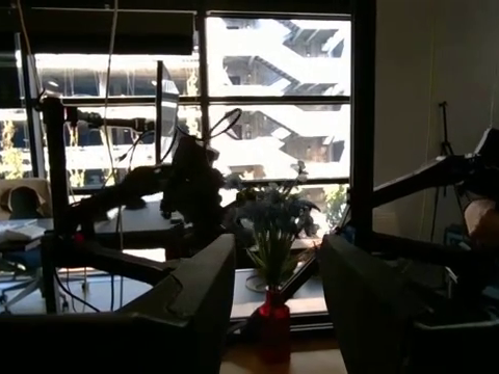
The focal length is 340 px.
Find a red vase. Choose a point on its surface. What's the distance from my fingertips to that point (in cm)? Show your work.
Where the fingertips would meet: at (280, 248), depth ~ 11.0 cm
Red vase: at (272, 311), depth ~ 64.3 cm
Forward = object depth - fingertip depth = 64.3 - 11.0 = 53.3 cm
Right of the fingertips ~ 3.5 cm
Down from the fingertips ~ 21.3 cm
Distance = sqrt(forward**2 + right**2 + down**2) = sqrt(53.3**2 + 3.5**2 + 21.3**2) = 57.5 cm
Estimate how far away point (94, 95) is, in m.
3.048
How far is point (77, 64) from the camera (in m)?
2.986
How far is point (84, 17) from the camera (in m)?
2.860
